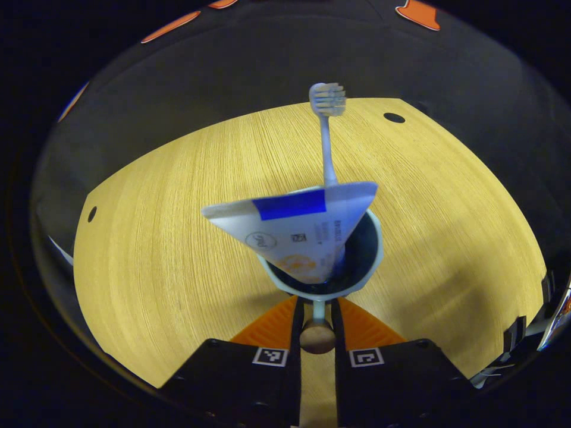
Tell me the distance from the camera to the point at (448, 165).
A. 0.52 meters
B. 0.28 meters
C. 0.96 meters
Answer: B. 0.28 meters
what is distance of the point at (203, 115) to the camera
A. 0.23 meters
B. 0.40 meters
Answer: B. 0.40 meters
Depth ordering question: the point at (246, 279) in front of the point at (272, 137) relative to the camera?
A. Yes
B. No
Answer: A. Yes
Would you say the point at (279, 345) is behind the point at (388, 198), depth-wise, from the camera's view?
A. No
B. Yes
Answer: A. No
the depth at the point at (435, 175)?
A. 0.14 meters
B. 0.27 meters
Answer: B. 0.27 meters
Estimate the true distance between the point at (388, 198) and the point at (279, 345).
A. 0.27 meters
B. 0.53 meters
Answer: A. 0.27 meters
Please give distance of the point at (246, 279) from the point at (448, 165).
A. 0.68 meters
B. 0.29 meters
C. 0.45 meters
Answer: C. 0.45 meters
